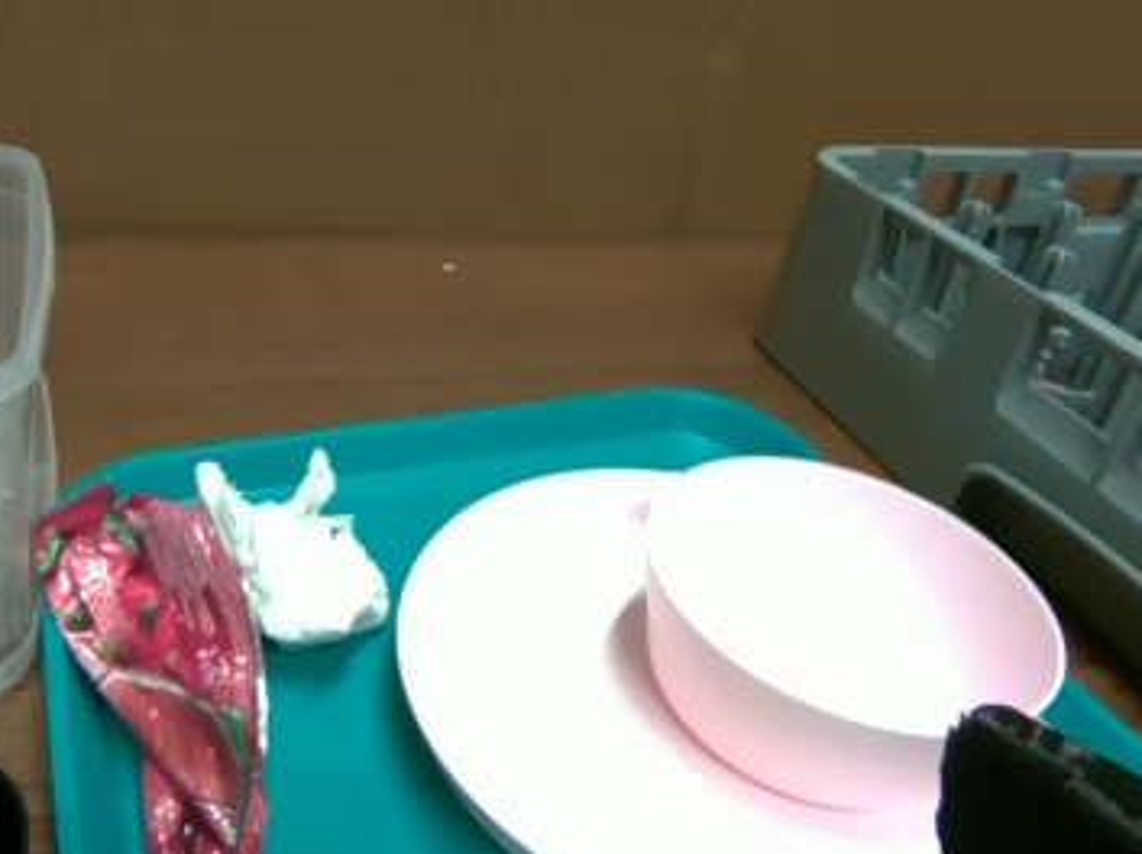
In reality, the pink bowl is 0.117 metres wide.
The camera sees the pink bowl at a depth of 0.357 metres.
